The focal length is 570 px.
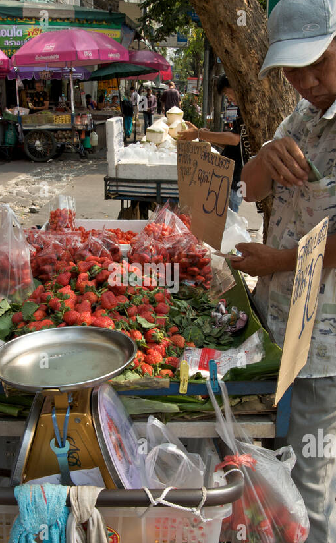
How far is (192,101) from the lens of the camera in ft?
89.9

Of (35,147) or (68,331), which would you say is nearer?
(68,331)

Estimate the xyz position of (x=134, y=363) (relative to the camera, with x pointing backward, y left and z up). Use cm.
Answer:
(-224, 13, -36)

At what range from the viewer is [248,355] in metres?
2.30

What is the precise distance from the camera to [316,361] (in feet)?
6.25

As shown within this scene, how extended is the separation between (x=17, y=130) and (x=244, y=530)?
15.7m

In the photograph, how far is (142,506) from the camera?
158 centimetres

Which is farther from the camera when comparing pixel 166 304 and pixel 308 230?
pixel 166 304

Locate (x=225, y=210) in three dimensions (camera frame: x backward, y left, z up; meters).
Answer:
(-2.72, -0.27, 0.28)

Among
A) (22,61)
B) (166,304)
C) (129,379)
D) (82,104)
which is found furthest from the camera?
(82,104)

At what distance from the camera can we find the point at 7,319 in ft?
8.60

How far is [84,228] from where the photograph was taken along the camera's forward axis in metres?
3.91

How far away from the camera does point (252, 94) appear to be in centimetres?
383

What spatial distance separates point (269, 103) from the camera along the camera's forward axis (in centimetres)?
382

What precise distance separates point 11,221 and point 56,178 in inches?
424

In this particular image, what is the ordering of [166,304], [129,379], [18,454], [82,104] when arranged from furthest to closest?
[82,104] → [166,304] → [129,379] → [18,454]

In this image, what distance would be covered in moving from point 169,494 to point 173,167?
5152mm

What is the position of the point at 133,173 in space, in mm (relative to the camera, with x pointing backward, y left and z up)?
(-6554, 395, 1102)

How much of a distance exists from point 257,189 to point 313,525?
4.07 ft

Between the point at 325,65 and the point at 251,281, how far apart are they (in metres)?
4.50

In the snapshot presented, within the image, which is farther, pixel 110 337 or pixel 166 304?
pixel 166 304

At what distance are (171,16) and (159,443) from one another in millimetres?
17263

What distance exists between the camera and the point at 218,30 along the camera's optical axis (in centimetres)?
382
